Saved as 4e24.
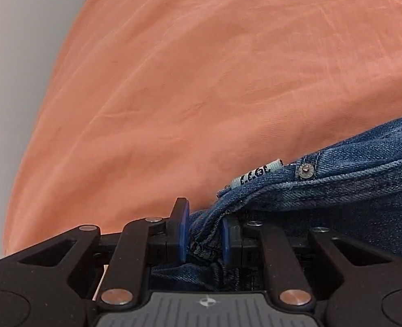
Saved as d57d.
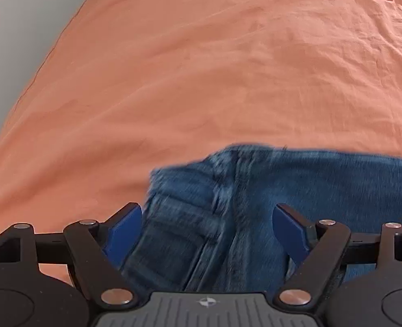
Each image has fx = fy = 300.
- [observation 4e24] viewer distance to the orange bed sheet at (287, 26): 0.217 meters
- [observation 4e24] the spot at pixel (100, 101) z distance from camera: 0.293 meters
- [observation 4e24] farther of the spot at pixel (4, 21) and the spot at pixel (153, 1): The spot at pixel (4, 21)
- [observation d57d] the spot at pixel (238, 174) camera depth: 0.264 meters
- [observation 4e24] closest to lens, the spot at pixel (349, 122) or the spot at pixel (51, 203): The spot at pixel (349, 122)
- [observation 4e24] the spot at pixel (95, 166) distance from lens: 0.257 meters
